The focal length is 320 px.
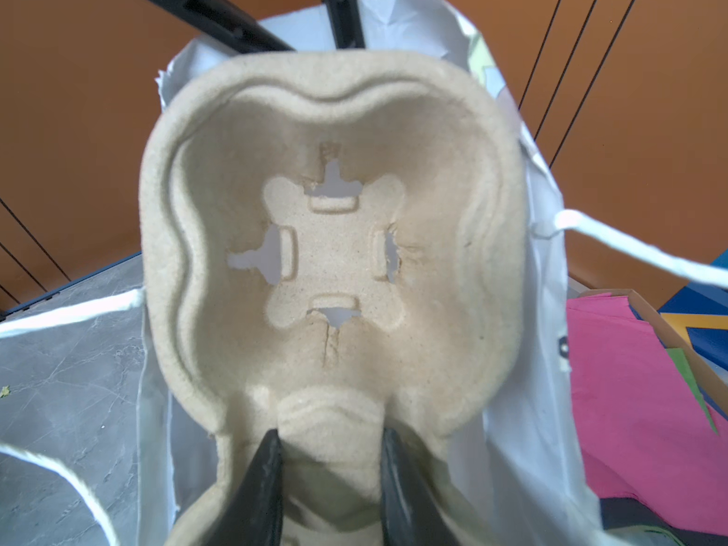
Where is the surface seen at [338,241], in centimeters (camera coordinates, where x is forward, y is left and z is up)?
(12.2, 1.1, 1.2)

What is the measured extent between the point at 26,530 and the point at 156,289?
382mm

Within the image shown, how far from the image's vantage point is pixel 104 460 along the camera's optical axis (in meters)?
0.303

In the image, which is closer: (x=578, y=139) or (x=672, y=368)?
(x=672, y=368)

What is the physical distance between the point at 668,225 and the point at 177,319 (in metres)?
0.550

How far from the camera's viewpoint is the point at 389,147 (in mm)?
99

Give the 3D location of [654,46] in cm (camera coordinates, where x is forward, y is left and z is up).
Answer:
(36.4, -30.6, 22.6)

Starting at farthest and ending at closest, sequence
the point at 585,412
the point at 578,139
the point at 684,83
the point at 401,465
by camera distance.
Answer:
the point at 578,139
the point at 684,83
the point at 585,412
the point at 401,465

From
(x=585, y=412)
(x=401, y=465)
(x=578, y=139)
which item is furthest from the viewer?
(x=578, y=139)

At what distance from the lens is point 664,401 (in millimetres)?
344

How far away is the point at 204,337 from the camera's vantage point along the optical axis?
0.288 feet

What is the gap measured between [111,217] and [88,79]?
0.197 m

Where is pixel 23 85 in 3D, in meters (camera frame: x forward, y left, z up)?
(0.337, 0.417, 0.215)

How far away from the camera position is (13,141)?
1.171ft

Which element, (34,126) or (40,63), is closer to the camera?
(40,63)

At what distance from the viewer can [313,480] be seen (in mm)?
89

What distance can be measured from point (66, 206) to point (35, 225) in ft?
0.160

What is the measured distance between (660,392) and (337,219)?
403mm

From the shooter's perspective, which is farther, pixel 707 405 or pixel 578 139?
pixel 578 139

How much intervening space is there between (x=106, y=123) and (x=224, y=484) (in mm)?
533

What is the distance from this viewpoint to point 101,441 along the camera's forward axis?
31.4 cm

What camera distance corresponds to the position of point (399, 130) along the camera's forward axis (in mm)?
93

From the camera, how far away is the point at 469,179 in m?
0.091
